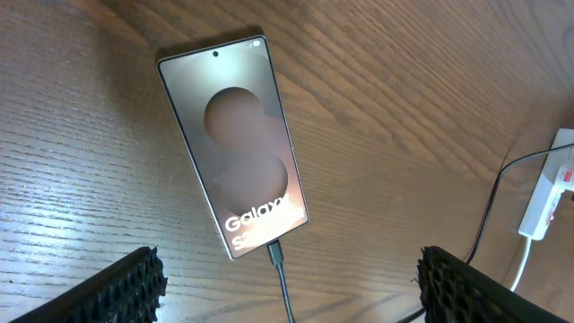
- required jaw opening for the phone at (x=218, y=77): 0.076 m
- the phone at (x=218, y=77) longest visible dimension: 0.158 m
